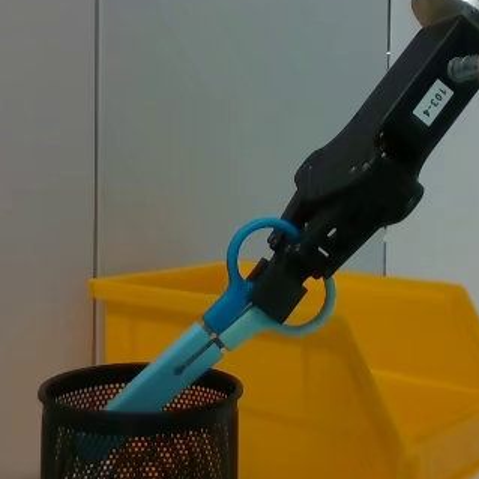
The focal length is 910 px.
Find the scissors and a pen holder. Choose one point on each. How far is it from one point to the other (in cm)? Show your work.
Scissors: pixel (230, 322), depth ≈ 38.5 cm
Pen holder: pixel (129, 472), depth ≈ 33.4 cm
Difference in the image plane ≈ 5.8 cm
Depth difference = 38.5 - 33.4 = 5.1 cm
Total distance = √(difference in the image plane² + depth difference²) = √(5.8² + 5.1²) = 7.7 cm
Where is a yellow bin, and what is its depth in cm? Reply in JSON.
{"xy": [370, 415], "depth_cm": 44.1}
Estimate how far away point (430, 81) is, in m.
0.380
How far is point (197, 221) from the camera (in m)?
0.672
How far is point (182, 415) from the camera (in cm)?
33.5
